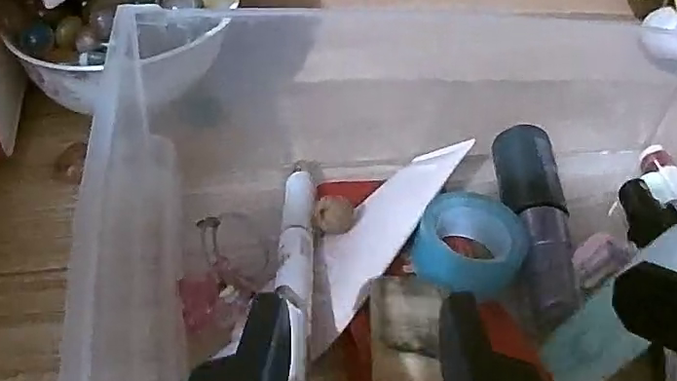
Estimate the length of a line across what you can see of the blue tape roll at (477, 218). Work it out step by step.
Real size: about 3.9 cm
Edges: (419, 224), (521, 264)
Apparent size = sqrt((521 - 419)^2 + (264 - 224)^2) = 110 px
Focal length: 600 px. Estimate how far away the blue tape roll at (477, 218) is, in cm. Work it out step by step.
Distance from the camera = focal length * real size / apparent size = 600 * 3.9 / 110 = 21.3 cm
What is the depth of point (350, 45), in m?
0.216
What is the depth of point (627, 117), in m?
0.280
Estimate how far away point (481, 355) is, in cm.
9.8
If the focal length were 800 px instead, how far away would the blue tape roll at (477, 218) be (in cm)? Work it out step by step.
Distance from the camera = focal length * real size / apparent size = 800 * 3.9 / 110 = 28.4 cm
